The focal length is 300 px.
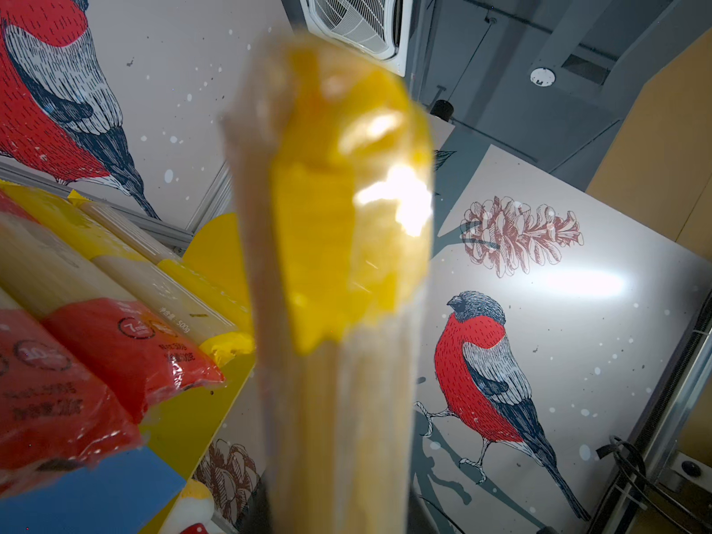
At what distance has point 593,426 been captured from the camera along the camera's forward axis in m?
0.635

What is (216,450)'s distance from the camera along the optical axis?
2.223ft

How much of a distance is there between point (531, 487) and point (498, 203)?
53.9cm

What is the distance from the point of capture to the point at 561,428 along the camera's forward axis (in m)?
0.636

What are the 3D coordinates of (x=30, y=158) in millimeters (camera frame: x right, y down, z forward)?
(-448, -140, 376)

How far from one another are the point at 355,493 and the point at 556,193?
743 millimetres

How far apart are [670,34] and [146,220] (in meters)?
2.122

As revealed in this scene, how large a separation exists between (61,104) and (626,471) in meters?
1.053

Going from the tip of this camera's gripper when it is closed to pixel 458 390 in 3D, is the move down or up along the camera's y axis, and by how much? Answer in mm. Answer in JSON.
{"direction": "down", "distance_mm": 191}

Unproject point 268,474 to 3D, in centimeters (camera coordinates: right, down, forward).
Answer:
(-2.4, 5.3, 8.2)

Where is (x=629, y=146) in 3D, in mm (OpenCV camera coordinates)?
(1174, -489, 1377)

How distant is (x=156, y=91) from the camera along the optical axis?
0.487m

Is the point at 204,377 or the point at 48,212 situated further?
the point at 48,212

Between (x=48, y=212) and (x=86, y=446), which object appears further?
(x=48, y=212)

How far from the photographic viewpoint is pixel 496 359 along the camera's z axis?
65.0cm

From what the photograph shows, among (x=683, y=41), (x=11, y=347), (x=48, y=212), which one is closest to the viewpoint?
(x=11, y=347)

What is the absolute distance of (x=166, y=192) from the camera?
1.970 ft

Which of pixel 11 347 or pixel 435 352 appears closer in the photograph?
pixel 11 347

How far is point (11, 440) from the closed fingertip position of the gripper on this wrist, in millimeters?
101

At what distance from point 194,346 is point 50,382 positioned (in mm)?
103

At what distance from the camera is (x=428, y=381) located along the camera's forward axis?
655 mm

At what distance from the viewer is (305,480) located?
0.070 metres

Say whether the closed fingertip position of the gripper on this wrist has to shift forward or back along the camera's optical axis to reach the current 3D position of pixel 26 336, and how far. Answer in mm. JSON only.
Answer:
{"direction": "forward", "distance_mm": 25}

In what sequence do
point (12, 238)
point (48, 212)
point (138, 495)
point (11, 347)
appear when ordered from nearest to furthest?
1. point (11, 347)
2. point (12, 238)
3. point (48, 212)
4. point (138, 495)

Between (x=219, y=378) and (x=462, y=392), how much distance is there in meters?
0.561

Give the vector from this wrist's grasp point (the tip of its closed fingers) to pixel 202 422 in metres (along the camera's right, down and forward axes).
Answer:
(-0.239, 0.183, 0.372)

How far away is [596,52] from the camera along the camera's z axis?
179.3 centimetres
